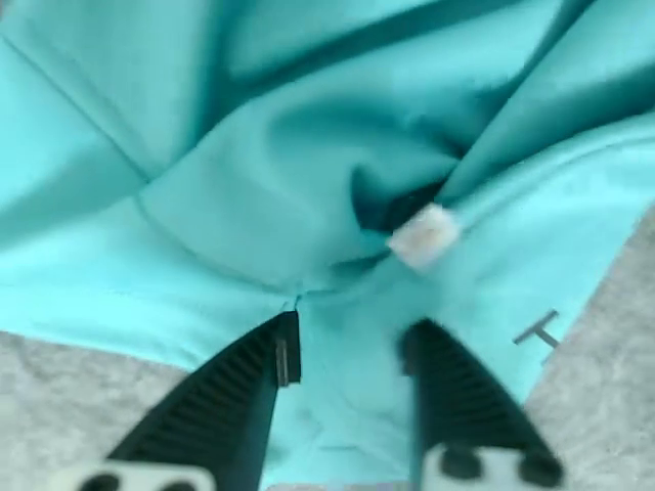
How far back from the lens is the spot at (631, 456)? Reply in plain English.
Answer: The range from the camera to the spot at (631, 456) is 0.208 metres.
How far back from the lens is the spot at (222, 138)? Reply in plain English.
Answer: The range from the camera to the spot at (222, 138) is 0.120 metres.
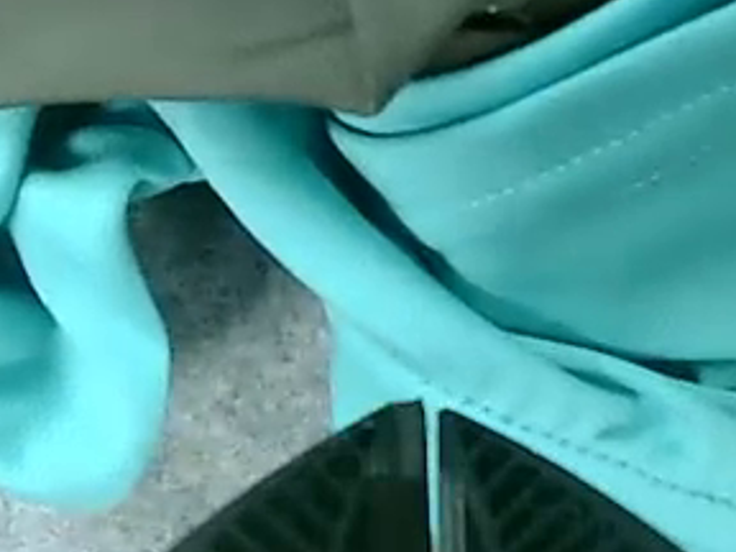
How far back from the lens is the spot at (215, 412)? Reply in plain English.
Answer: The range from the camera to the spot at (215, 412) is 0.226 metres.
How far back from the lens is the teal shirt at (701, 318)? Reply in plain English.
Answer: The range from the camera to the teal shirt at (701, 318) is 0.151 metres.
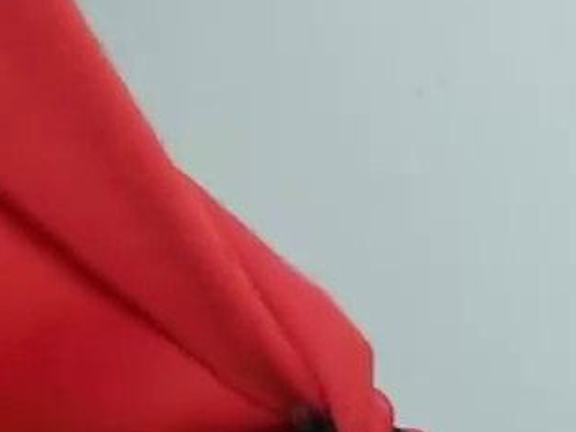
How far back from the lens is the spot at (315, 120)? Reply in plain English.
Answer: The range from the camera to the spot at (315, 120) is 0.340 metres.
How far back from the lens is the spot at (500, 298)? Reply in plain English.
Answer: The range from the camera to the spot at (500, 298) is 0.329 metres.
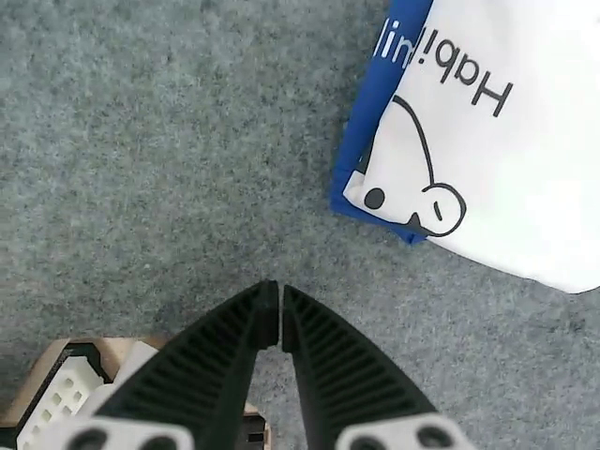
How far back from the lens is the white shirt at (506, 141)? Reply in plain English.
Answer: The range from the camera to the white shirt at (506, 141) is 0.221 metres.
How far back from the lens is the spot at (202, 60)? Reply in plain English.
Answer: The range from the camera to the spot at (202, 60) is 0.218 metres.
